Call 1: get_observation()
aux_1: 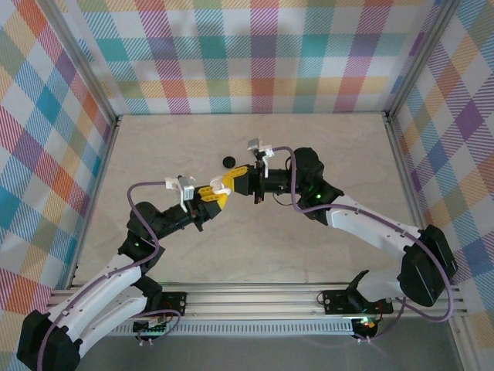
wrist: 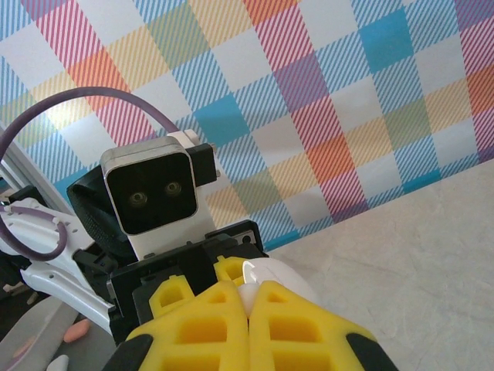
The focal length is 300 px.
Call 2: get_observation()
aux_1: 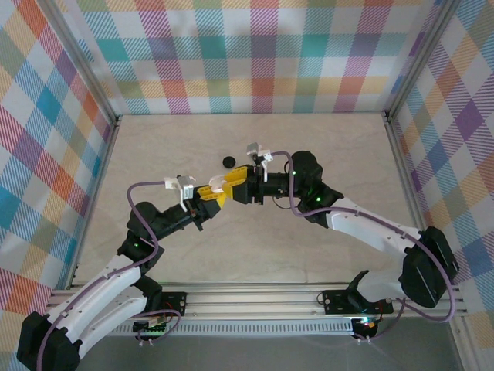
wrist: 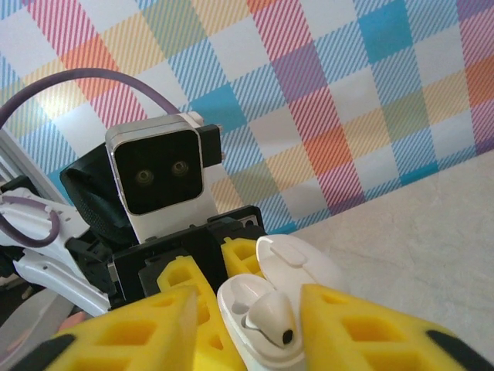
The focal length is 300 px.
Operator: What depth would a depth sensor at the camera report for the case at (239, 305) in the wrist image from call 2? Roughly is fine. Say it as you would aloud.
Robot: One hundred nine millimetres
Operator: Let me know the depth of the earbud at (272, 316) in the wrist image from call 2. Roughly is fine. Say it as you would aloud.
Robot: Ninety-four millimetres
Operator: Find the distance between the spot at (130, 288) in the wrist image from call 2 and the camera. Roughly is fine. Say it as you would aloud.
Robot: One hundred fifty-five millimetres
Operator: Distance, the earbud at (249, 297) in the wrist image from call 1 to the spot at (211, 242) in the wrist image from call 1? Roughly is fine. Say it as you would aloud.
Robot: Ninety-six millimetres
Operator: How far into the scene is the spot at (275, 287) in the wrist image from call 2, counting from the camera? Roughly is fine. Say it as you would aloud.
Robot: One hundred thirteen millimetres
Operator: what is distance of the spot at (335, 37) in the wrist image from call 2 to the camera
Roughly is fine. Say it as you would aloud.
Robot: Five hundred sixty millimetres
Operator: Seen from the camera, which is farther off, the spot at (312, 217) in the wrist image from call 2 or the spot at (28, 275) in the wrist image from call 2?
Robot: The spot at (312, 217) in the wrist image from call 2
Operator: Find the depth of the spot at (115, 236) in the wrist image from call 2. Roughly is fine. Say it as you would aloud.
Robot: Two hundred twenty-eight millimetres
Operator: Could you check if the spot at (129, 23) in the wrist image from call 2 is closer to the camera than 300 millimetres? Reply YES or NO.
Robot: NO
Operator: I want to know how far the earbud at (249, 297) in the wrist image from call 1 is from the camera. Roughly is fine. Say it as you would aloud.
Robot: Eighty-one millimetres
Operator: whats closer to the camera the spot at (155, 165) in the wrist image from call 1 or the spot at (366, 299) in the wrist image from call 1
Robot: The spot at (155, 165) in the wrist image from call 1
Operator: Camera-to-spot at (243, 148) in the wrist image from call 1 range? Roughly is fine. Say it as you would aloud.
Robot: Six hundred thirty-nine millimetres
